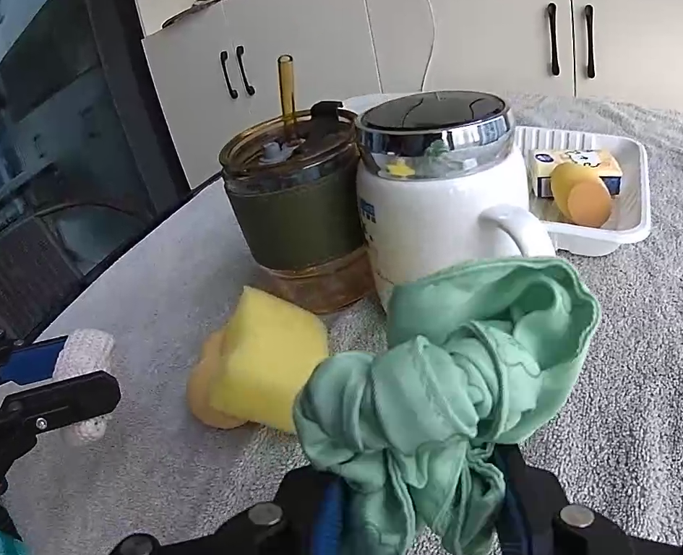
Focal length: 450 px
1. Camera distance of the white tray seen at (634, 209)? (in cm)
Roughly 25.9 cm from the viewpoint.
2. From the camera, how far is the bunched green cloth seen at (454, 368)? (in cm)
Around 8.0 cm.
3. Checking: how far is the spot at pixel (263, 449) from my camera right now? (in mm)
About 210 mm from the camera.
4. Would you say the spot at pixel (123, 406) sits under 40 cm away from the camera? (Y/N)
Y
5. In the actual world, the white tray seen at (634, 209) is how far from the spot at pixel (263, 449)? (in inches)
About 11.2 in apart.
